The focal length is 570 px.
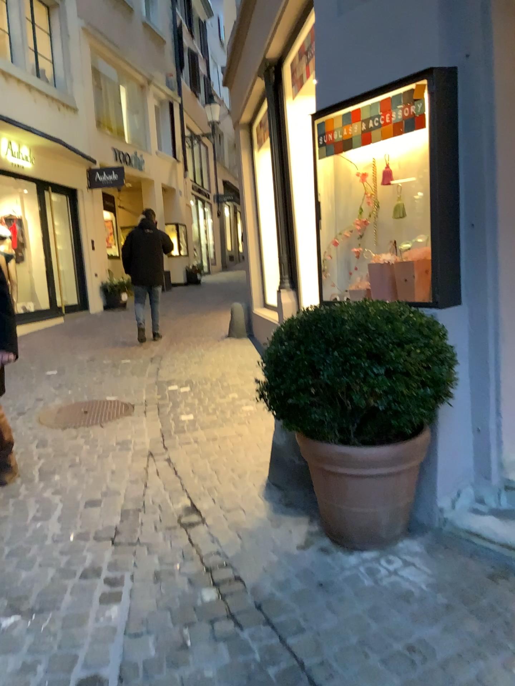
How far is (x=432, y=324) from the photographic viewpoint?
7.45 feet

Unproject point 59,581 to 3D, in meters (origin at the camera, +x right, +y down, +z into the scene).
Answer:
(-0.77, 0.96, 2.21)

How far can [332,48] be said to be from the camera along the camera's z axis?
8.96 feet

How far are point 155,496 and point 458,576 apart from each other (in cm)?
152

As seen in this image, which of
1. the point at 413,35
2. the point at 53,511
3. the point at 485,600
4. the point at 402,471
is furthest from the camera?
the point at 53,511

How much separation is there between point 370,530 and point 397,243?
1287 mm

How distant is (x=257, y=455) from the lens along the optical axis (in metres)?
3.40

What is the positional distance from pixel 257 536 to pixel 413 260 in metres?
1.40

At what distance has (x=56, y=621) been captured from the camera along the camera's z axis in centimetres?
197

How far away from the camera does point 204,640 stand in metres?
1.85

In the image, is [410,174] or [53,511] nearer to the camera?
[410,174]

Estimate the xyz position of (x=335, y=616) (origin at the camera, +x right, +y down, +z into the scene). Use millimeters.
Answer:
(267, 951, 1926)

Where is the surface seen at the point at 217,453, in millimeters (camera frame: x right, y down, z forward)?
(-239, 719, 3486)

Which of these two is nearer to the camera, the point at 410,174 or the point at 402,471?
the point at 402,471

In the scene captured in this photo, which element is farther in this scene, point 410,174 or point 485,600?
point 410,174

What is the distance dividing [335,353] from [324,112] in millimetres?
1398

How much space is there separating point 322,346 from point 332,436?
401 millimetres

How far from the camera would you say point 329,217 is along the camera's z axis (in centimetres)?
303

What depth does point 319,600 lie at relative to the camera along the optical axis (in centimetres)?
201

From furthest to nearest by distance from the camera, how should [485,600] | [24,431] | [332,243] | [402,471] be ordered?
[24,431] > [332,243] > [402,471] > [485,600]

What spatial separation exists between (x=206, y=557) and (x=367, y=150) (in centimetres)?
202

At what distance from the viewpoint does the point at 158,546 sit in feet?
8.03

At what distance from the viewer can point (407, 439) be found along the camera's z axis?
226 cm
